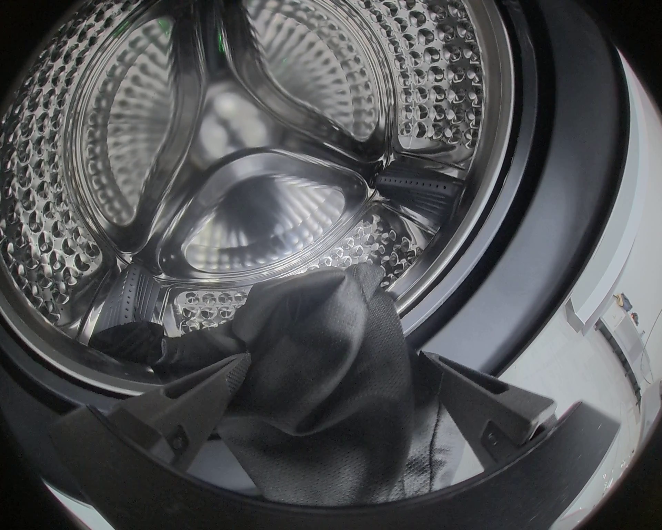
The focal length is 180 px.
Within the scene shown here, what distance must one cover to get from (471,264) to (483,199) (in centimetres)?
4.5

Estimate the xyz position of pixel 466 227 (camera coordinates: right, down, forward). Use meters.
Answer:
(0.095, -0.026, 0.106)

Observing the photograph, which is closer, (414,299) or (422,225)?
(414,299)

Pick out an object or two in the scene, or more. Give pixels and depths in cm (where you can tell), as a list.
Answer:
- steel drum (262,137): 19.1 cm
- dark garment (331,387)

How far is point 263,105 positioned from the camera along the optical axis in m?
0.16

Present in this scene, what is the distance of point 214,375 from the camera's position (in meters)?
0.07

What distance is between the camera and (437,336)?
10.4 cm

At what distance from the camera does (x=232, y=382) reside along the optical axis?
7.3 centimetres

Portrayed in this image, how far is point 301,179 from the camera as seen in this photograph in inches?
9.97

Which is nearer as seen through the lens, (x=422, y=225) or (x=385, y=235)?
(x=422, y=225)

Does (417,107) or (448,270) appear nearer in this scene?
(448,270)

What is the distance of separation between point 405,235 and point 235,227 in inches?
10.22

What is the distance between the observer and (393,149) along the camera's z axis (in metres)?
0.27

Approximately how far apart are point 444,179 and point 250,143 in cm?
24.1

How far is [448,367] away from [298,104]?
0.29 meters

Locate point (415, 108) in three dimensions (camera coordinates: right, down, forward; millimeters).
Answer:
(129, -236, 202)

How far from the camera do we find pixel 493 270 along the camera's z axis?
8.9 centimetres

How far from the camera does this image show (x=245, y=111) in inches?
6.32
